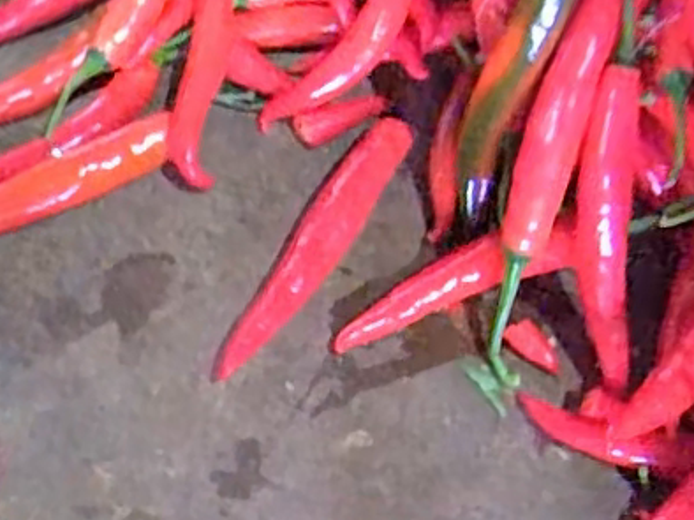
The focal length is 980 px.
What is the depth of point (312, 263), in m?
0.41
